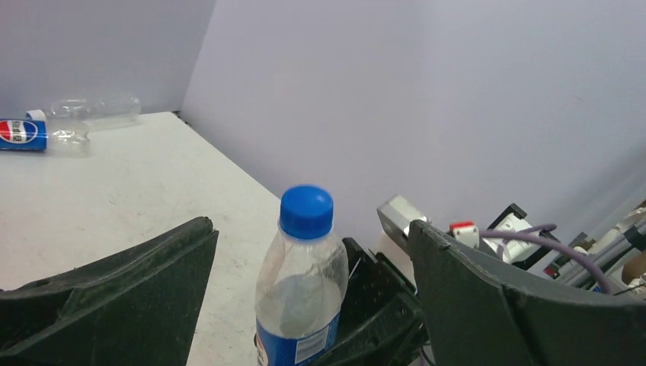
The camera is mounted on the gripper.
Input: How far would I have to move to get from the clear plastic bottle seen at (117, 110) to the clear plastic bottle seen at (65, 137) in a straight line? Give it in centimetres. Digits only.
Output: 16.6
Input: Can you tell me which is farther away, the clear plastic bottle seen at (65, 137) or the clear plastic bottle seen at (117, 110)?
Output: clear plastic bottle seen at (117, 110)
